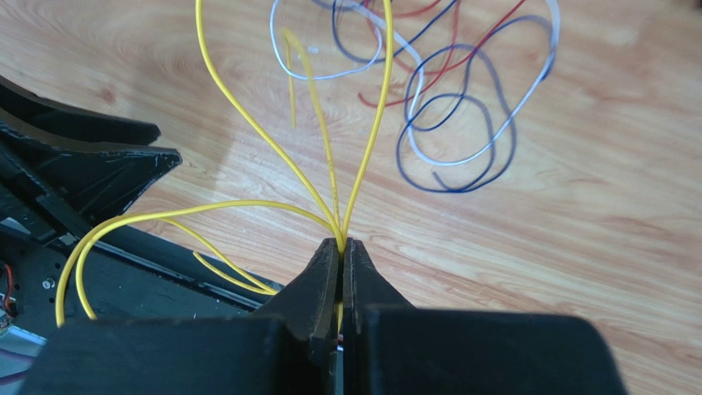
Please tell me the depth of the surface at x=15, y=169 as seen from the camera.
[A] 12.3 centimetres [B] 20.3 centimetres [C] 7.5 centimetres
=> [B]
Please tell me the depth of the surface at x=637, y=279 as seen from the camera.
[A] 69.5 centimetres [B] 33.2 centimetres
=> [B]
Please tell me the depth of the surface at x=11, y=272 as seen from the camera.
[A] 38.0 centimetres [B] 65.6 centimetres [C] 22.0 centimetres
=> [A]
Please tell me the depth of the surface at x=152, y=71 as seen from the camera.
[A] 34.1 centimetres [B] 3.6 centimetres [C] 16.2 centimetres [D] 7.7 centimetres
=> [A]
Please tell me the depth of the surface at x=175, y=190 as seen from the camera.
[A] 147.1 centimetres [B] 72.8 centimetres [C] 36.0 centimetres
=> [C]
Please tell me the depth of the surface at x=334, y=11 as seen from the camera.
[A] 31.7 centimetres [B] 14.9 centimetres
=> [A]
